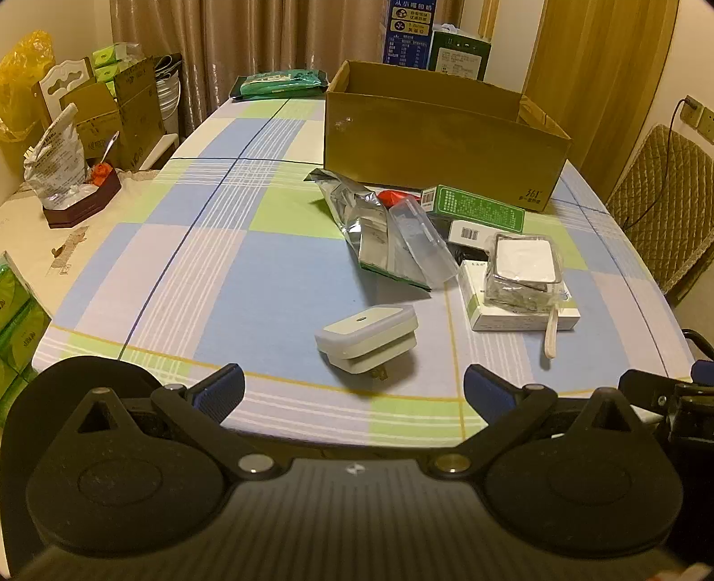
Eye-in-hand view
From the viewpoint of this shot, is the green box at (475, 207) under 78 centimeters away? yes
Estimate how far from the lens the white plug adapter at (367, 342) is. Answer in cm. Use a full sentence. The depth at the white plug adapter at (367, 342) is 21.0 centimeters.
Am I right that the silver foil bag at (358, 210) is closer to the camera than the green packet at (281, 86), or not? yes
Estimate, in the real 3D scene, the distance from the white plug adapter at (367, 342) to the green box at (475, 207). Answer in cm. Use a full sentence. The distance from the white plug adapter at (367, 342) to the green box at (475, 207) is 22.5 centimeters.
Please determine whether the point at (552, 48) is closer to the camera than the point at (449, 210). no
Distance of the point at (151, 356) from the lens, in cm? Use a full sentence. In this image, the depth of the point at (151, 356) is roughly 23.6 centimeters.
depth from camera for the point at (563, 303)
Answer in cm. Use a full sentence. The distance between the lens and the point at (563, 303) is 30.2 centimeters.
Can you tell me whether the point at (105, 133) or the point at (637, 264) is closer to the camera? Use a full sentence. Between the point at (105, 133) and the point at (637, 264), the lens is nearest to the point at (637, 264).
